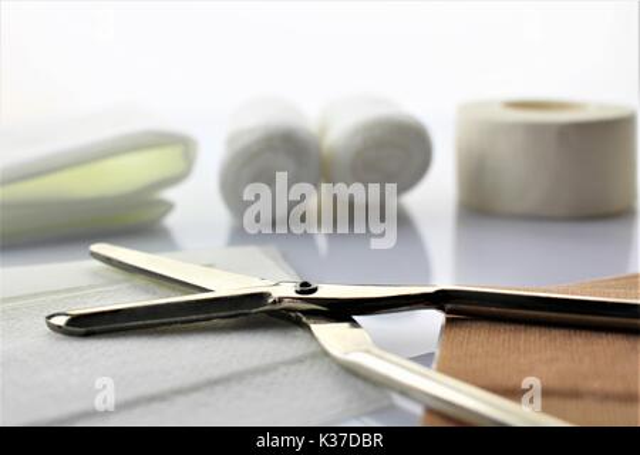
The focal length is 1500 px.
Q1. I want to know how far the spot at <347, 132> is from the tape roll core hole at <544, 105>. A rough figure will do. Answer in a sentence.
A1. I'd say 74mm.

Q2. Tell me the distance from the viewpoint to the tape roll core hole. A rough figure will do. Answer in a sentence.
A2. It's about 500mm away.

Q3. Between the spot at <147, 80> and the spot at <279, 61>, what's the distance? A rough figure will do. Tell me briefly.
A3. approx 56mm

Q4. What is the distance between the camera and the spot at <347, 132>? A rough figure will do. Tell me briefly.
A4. About 468mm.

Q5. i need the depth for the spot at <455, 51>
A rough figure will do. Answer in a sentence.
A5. It's about 639mm away.

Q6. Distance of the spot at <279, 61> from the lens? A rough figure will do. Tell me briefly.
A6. Depth: 632mm.

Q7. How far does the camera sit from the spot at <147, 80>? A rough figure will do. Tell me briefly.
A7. About 623mm from the camera.

